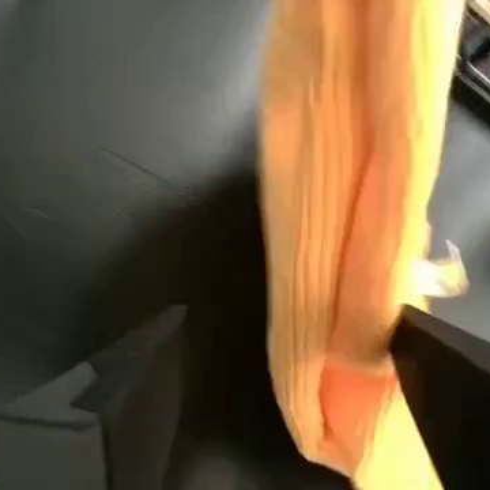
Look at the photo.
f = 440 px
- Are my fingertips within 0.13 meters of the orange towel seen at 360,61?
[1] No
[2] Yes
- 2
